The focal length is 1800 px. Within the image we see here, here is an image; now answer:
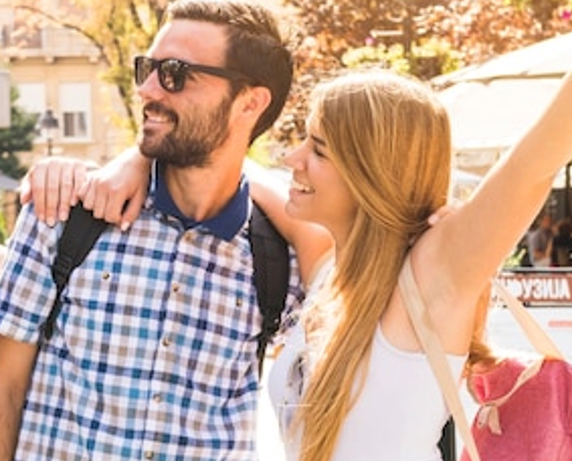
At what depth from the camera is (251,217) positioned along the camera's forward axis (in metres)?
3.60

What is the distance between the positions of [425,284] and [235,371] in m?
0.56

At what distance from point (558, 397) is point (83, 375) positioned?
0.89 metres

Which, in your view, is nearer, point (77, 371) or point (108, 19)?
point (77, 371)

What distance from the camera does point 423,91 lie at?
3.18 m

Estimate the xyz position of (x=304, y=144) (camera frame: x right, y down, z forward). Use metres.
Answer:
(0.03, -0.15, 3.27)

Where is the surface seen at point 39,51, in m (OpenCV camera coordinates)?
(-10.46, -7.60, 76.28)

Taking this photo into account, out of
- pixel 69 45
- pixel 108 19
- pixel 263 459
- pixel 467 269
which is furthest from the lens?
pixel 69 45

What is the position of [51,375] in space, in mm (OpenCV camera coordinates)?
(-445, 274, 3387)

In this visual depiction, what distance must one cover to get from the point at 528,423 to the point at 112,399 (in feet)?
2.54

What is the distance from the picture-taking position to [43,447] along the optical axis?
335 centimetres

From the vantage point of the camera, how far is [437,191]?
3179mm

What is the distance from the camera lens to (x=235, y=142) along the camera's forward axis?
3530 mm

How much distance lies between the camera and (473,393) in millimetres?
3239

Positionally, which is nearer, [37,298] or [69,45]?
[37,298]

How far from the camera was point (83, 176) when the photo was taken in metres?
3.48

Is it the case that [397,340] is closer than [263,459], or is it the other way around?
[397,340]

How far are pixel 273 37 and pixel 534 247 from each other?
75.7 feet

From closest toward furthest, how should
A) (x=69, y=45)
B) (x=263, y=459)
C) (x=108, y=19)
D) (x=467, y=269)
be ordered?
(x=467, y=269) → (x=263, y=459) → (x=108, y=19) → (x=69, y=45)

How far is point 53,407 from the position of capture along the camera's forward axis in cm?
337

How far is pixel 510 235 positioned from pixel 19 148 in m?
67.2

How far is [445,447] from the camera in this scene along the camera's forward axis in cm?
558

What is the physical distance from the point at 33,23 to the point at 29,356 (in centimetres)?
6319
